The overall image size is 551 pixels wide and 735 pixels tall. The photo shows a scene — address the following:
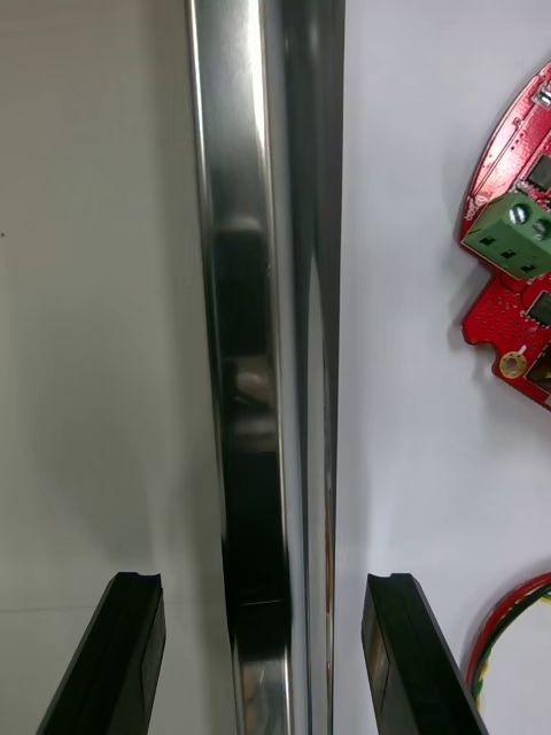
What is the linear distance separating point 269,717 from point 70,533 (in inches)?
2.41

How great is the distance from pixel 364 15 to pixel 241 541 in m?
0.10

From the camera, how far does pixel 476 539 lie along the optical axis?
117mm

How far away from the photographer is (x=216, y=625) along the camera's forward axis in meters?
0.12

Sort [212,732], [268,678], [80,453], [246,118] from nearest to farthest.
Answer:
[246,118], [268,678], [80,453], [212,732]

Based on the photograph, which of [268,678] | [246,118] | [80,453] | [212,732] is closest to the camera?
[246,118]

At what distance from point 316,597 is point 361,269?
0.08 m

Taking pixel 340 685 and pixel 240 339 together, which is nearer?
pixel 240 339

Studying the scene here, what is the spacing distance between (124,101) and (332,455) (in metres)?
0.09

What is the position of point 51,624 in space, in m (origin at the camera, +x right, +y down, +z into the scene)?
(-0.056, 0.068, 0.118)

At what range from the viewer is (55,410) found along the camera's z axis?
0.342 feet

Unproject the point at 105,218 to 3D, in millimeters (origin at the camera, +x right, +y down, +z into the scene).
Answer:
(-34, -31, 95)

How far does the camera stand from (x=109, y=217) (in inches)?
3.74

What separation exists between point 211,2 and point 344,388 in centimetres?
7.5

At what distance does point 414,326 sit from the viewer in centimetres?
10.3

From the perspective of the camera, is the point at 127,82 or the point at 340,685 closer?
the point at 127,82

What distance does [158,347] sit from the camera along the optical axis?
10.2 centimetres

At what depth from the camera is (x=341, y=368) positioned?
104 mm

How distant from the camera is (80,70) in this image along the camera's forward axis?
8.9 cm

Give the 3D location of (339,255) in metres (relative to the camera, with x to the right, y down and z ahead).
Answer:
(0.016, -0.024, 0.096)

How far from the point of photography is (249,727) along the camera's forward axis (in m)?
0.09

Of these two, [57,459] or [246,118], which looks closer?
[246,118]

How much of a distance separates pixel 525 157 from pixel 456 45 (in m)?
0.03
